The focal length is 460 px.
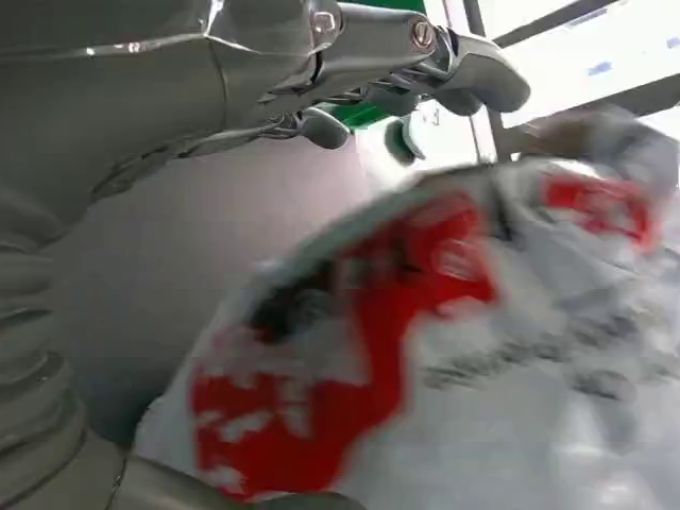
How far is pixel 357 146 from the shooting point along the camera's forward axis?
50.0 centimetres

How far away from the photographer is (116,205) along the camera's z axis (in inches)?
10.93

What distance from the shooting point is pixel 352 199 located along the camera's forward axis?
0.471m

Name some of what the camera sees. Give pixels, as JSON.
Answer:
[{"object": "parcel", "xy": [487, 339]}]

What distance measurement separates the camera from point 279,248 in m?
0.374
